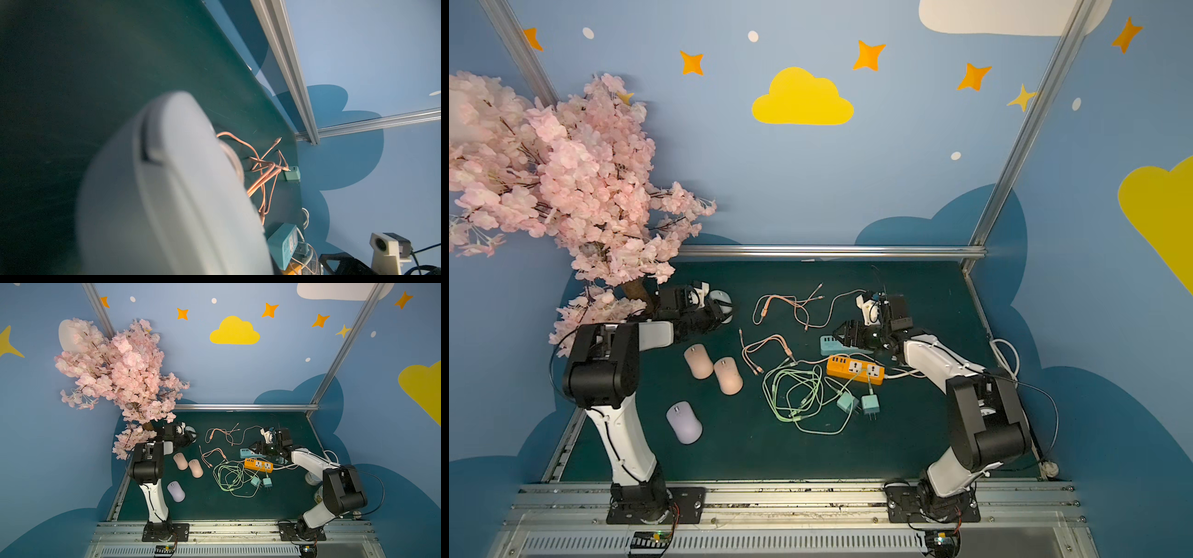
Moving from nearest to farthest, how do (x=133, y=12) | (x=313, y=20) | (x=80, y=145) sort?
1. (x=80, y=145)
2. (x=133, y=12)
3. (x=313, y=20)

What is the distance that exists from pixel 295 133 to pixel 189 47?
667 mm

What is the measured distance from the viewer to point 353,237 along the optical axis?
0.623 m

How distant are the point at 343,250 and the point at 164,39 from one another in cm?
89.9

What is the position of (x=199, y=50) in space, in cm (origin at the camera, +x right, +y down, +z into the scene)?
(-2.4, -11.6, 19.4)

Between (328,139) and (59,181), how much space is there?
33.72 inches

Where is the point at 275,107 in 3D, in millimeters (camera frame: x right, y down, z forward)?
(184, -121, 487)

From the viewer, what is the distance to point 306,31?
0.282 m

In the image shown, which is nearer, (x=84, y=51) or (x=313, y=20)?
(x=84, y=51)

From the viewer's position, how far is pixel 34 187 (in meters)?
0.076

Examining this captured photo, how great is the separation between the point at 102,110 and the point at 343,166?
839 millimetres

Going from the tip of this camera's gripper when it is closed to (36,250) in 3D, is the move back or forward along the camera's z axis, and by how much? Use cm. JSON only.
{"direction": "back", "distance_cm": 2.1}

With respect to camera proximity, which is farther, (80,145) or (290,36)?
(290,36)

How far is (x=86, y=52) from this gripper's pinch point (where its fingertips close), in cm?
13.7

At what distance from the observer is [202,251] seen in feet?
0.231

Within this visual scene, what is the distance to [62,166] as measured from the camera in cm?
8.4

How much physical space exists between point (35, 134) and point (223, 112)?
184 millimetres

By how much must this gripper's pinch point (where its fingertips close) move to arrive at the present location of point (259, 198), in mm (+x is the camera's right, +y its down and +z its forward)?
(84, 41, 212)

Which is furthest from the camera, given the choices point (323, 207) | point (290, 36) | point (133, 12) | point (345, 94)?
point (323, 207)

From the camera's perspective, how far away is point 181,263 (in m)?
0.066

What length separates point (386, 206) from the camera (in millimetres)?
580

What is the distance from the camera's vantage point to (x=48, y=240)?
0.255ft

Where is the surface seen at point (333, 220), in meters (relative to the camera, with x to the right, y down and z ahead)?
(0.499, 0.290, 0.664)

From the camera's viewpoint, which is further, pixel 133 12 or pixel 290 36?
pixel 290 36

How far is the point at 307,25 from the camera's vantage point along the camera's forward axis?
10.73 inches

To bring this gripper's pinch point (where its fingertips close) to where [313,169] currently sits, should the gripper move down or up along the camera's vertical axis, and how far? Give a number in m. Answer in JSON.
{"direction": "down", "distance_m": 0.040}

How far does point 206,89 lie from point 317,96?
420 millimetres
